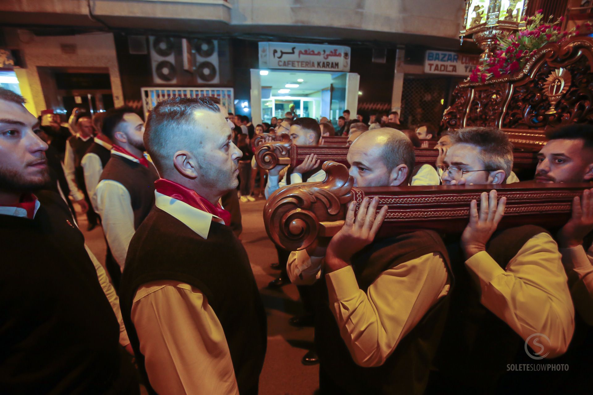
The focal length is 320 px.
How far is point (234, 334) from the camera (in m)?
0.870
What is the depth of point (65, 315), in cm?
87.8
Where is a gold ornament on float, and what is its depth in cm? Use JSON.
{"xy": [556, 87], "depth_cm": 157.9}
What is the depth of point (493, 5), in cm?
181.8
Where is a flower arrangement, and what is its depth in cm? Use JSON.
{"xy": [523, 46], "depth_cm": 180.4}
